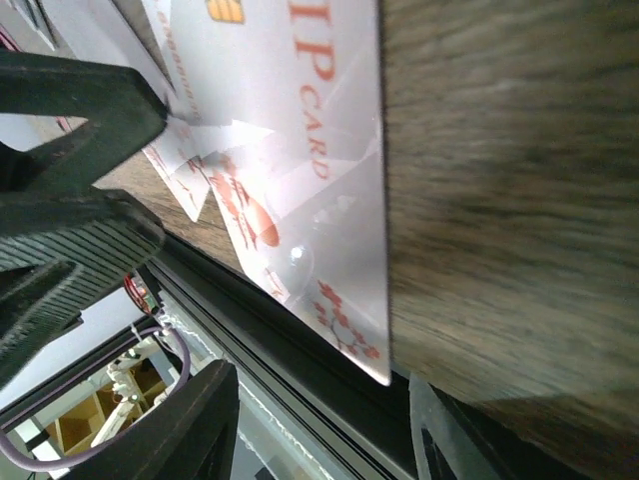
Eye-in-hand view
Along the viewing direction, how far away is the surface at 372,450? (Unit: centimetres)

About 11.2 cm.

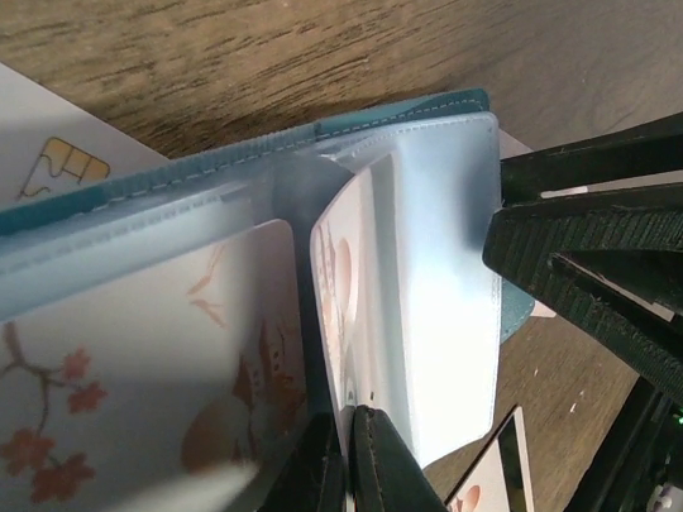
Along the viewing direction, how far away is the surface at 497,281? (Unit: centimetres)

About 13.5 cm.

